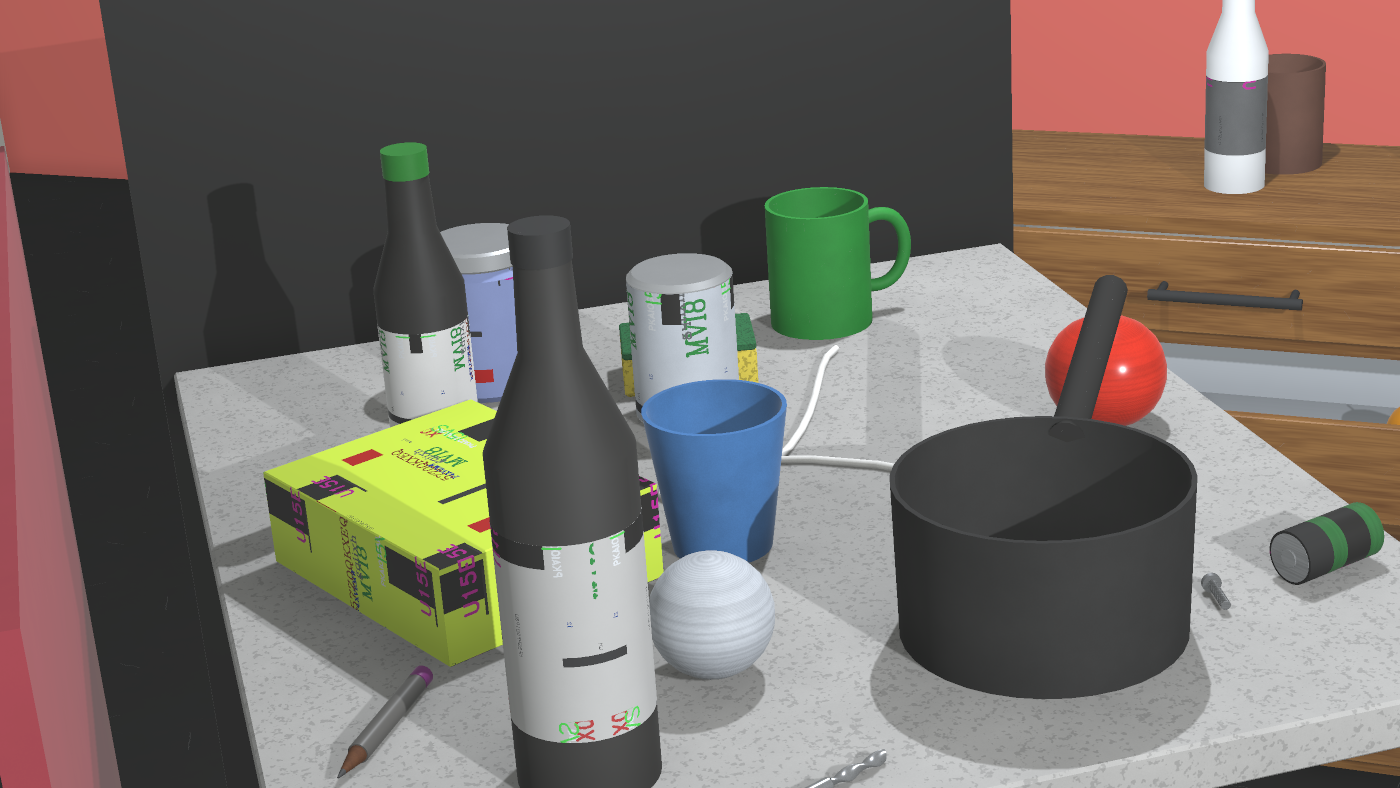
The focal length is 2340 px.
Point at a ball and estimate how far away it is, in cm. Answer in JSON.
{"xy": [711, 615], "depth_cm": 126.6}
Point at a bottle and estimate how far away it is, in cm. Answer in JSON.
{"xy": [568, 543], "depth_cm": 113.2}
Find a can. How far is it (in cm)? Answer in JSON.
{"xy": [680, 323], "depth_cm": 159.4}
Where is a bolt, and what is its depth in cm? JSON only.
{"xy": [1214, 588], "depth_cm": 135.2}
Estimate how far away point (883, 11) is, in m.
1.859
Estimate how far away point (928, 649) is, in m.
1.293
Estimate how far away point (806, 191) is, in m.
1.814
